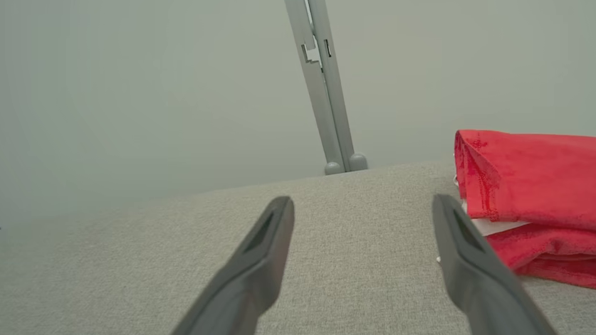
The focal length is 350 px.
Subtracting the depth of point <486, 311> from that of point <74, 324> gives 26.3 cm.
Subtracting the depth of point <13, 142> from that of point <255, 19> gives -20.4 cm.
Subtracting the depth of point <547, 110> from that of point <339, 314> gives -42.2 cm.
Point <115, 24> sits 73.1 cm from the camera.
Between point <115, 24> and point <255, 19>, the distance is 27.4 cm.
